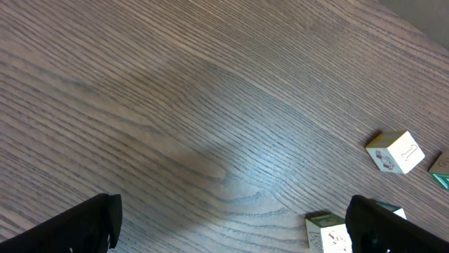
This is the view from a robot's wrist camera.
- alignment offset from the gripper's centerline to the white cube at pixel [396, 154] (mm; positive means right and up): 162, -44
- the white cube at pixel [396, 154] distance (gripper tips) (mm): 201
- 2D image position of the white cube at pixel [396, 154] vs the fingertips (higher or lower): higher
